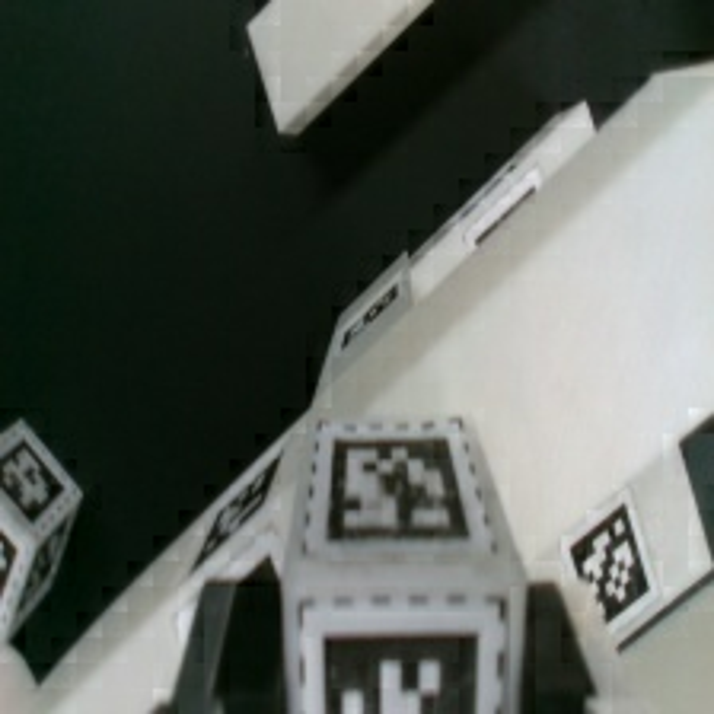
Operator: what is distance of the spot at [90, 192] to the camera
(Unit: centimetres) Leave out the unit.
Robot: 19.5
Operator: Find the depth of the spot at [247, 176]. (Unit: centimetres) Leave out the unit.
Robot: 19.0
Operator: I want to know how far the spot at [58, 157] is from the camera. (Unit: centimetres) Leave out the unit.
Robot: 19.5
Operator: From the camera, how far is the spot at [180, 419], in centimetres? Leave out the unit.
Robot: 20.5
